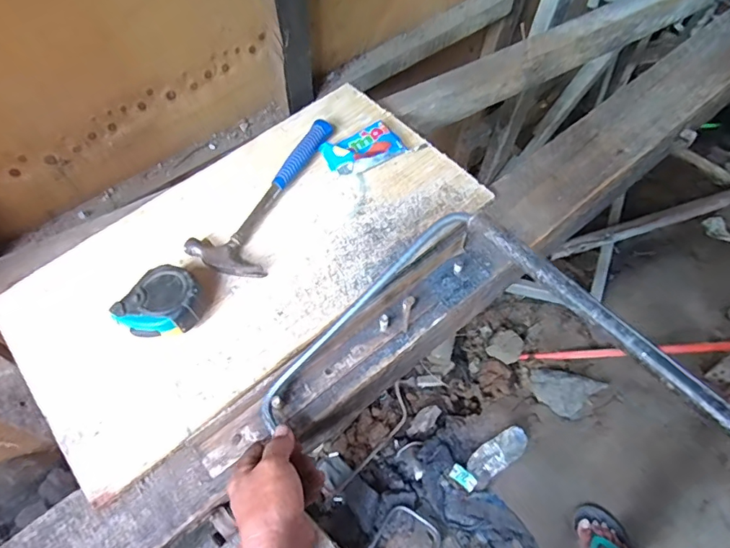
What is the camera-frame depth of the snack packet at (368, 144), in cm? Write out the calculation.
Edges: (327, 165), (399, 136)
Actual size across the view ≈ 10.7 cm
Size in pixels = √((399 − 327)² + (165 − 136)²) = 78 px
Focal length ≈ 480 px
Depth = focal length × actual size / size in pixels = 480 × 10.7 / 78 = 65.8 cm
